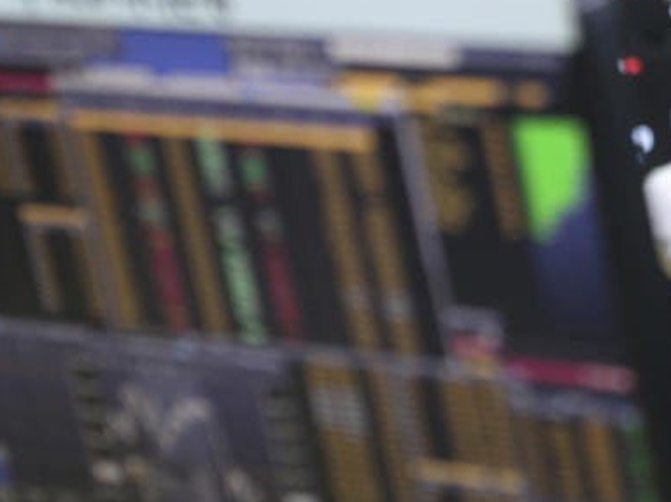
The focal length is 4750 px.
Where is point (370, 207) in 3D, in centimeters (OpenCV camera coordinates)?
(1, -2, 200)

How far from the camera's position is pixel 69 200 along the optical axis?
7.18 feet

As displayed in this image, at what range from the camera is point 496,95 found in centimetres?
190

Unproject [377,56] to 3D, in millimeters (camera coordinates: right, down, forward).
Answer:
(17, -80, 1951)

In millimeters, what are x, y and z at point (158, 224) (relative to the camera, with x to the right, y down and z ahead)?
(-79, -12, 2124)

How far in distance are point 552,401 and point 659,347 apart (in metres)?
0.06

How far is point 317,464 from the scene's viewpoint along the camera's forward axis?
2117 millimetres

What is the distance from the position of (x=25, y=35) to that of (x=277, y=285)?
0.19 metres

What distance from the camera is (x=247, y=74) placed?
2035 millimetres

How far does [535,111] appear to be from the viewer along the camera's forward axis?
1.89 m

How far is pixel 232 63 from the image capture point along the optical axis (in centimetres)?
204

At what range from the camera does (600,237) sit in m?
1.89

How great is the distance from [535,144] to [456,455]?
189 millimetres

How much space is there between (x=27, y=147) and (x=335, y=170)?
0.24 metres

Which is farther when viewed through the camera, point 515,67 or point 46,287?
point 46,287

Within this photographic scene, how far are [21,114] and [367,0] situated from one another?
0.30 meters

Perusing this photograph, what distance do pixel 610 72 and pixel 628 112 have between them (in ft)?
0.22

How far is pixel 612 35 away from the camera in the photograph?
194cm

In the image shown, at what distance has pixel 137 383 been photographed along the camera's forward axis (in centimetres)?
220
